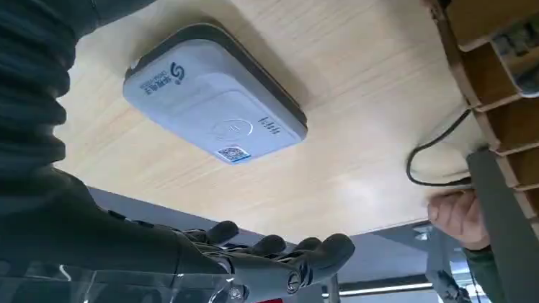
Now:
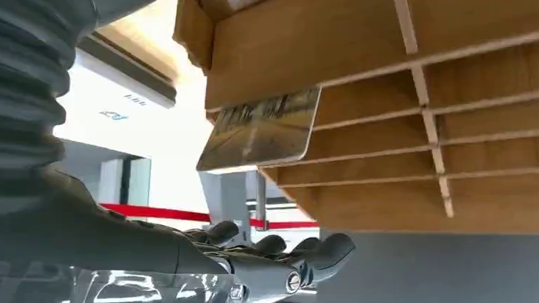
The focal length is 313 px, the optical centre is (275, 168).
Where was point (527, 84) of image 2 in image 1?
out of view
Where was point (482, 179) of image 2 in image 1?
out of view
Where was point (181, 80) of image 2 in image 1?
[312, 106]
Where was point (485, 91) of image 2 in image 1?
out of view
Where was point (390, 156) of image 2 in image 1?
out of view
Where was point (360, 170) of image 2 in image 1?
out of view
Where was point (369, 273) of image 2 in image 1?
out of view
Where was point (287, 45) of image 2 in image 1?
out of view
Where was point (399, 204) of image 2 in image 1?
out of view
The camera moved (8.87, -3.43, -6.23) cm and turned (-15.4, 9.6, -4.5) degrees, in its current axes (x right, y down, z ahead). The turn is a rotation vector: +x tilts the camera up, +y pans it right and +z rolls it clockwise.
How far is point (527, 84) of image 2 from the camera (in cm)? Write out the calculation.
Match in image 1: out of view, so can't triangulate
Estimated depth ≈ 11.6 cm
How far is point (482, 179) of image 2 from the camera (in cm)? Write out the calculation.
Match in image 1: out of view, so can't triangulate
Estimated depth ≈ 20.5 cm
